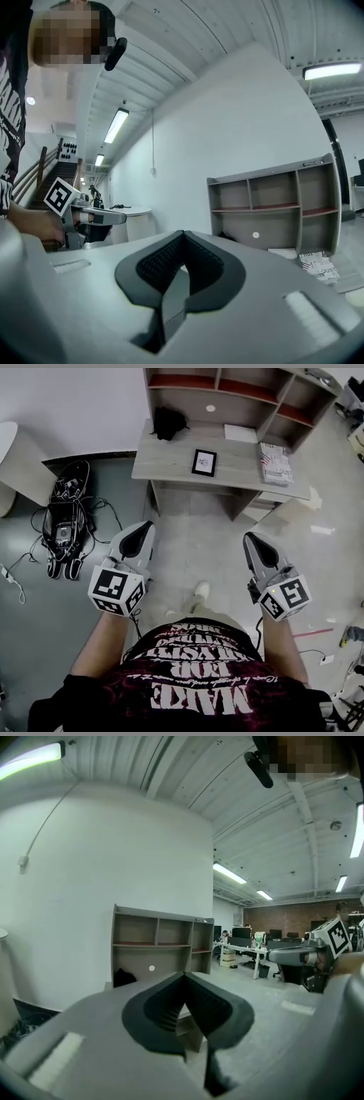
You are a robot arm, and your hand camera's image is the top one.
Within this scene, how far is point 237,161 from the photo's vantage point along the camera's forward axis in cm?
79.6

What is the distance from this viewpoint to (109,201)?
13.653 feet

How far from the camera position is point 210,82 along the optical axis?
0.946m

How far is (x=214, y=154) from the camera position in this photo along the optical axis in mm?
942

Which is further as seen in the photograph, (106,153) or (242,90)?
(106,153)

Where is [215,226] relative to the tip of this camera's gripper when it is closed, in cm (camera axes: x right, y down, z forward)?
(26.9, 31.5, 71.1)

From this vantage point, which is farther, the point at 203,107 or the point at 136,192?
the point at 136,192

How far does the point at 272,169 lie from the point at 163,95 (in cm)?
195.4

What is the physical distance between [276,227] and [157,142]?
1755 mm

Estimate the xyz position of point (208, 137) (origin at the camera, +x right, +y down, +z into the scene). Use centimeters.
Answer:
(25.9, -43.6, 98.4)

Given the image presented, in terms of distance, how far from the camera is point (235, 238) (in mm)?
777

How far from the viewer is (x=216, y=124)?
36.22 inches

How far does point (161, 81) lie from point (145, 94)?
14.68 inches

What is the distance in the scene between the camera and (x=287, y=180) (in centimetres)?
54.1

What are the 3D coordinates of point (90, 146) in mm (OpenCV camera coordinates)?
(-2903, -1080, 2715)

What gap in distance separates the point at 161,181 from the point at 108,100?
68.99 inches

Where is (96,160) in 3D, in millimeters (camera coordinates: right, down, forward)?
(-2875, -706, 3048)

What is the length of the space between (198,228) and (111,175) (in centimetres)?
429.6

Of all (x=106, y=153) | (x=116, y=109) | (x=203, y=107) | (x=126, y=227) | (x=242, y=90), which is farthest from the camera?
(x=106, y=153)

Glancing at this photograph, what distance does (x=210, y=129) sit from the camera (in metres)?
0.972

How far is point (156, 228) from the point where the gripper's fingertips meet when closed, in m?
1.663

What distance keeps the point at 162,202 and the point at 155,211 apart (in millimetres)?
244

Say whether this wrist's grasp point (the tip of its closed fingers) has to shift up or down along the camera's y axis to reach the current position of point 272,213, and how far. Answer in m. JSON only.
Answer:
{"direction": "down", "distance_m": 0.177}

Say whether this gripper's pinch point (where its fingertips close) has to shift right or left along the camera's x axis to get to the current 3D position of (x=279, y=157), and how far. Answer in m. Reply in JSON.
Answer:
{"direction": "right", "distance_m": 0.674}

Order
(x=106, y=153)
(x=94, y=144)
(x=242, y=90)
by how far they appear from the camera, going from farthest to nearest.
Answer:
(x=106, y=153), (x=94, y=144), (x=242, y=90)

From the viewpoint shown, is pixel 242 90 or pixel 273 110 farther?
pixel 242 90

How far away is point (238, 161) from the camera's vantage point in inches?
30.98
